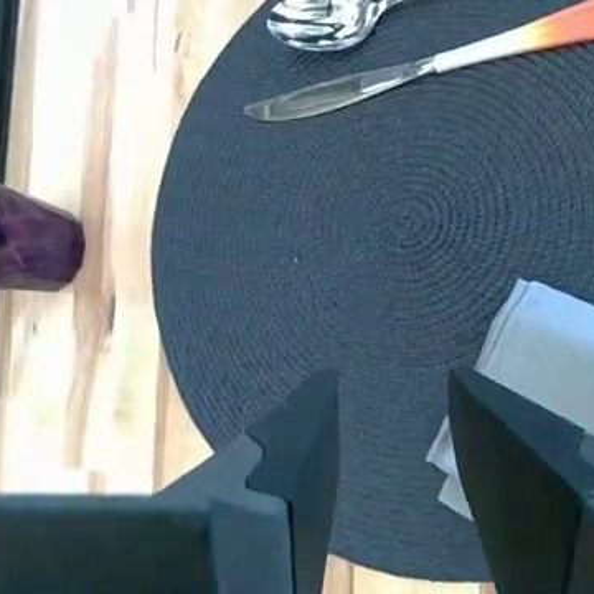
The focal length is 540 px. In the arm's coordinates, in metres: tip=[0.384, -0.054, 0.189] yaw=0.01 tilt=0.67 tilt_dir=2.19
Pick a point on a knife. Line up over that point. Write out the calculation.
Knife: at (304, 106)
Spot straight below the gripper: (524, 398)
Gap right in the image ~ -0.124 m
Gap up in the image ~ 0.187 m
Image right, in the arm's axes = (cos(yaw), sin(yaw)) = (cos(0.01), sin(0.01)) = (1.000, 0.010)
Image up, in the arm's axes = (-sin(yaw), cos(yaw)) = (-0.010, 1.000)
Move = gap right * image right + gap up * image up = -0.124 * (1.000, 0.010) + 0.187 * (-0.010, 1.000) = (-0.126, 0.186) m
Target = tip + move = (0.384, -0.054) + (-0.126, 0.186) = (0.258, 0.132) m
Length of the move = sqrt((-0.126)**2 + 0.186**2) = 0.225 m
Lined up already (within 0.02 m)? 0.225 >= 0.02, so no
